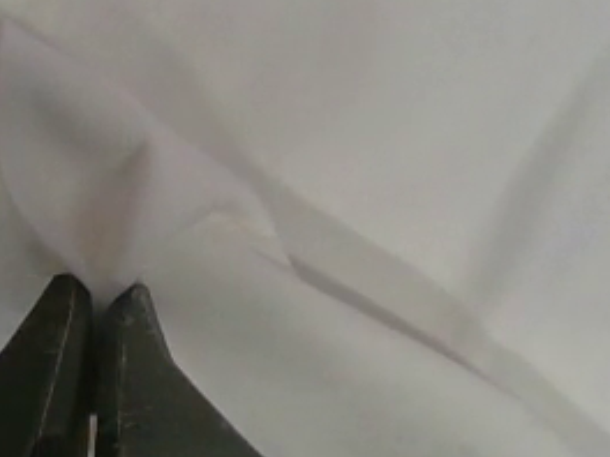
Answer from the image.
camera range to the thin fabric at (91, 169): 16.8 cm
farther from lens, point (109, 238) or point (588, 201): Point (588, 201)
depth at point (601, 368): 21.8 cm
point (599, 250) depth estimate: 20.7 cm
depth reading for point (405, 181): 18.8 cm
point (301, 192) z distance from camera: 18.3 cm
